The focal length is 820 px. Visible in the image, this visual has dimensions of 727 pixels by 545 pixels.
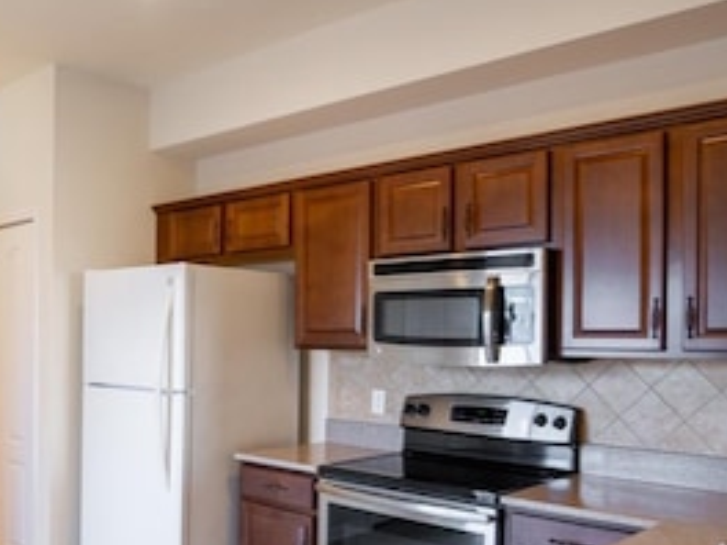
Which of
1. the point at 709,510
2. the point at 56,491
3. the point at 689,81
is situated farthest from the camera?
the point at 56,491

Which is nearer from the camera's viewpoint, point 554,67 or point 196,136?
point 554,67

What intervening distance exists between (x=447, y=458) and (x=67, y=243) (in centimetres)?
212

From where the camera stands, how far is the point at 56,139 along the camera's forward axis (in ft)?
13.1

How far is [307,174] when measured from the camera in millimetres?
4211

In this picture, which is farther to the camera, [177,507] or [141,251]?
[141,251]

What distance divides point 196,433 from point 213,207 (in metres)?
1.24

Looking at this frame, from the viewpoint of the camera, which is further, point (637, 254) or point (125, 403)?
point (125, 403)

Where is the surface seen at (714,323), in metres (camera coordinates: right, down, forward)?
(1.05, 0.18, 2.87)

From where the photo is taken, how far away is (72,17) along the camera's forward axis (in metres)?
3.46

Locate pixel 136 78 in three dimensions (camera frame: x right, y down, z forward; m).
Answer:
(-1.23, -1.04, 4.32)

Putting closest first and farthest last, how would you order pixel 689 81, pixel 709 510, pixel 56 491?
1. pixel 709 510
2. pixel 689 81
3. pixel 56 491

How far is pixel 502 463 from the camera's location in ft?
11.3

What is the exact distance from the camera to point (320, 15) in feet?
11.9

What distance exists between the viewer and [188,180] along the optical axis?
4.73 m

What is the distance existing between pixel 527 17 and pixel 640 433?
155 cm

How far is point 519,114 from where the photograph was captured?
360 cm

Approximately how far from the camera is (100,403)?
379 centimetres

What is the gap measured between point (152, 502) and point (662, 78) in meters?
2.60

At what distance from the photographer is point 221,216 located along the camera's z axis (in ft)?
13.6

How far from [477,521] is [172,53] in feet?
8.49

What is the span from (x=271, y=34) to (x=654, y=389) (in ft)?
7.12

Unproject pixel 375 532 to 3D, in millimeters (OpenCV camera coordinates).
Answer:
(34, 990, 3111)
